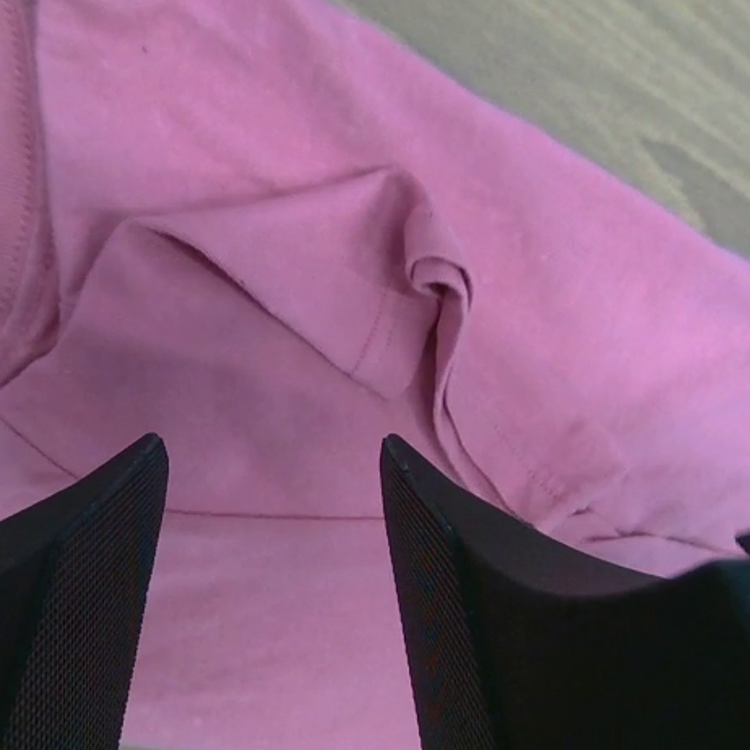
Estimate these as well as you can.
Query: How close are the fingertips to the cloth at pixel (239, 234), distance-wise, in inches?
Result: 2 in
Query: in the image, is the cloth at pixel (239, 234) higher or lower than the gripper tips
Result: higher
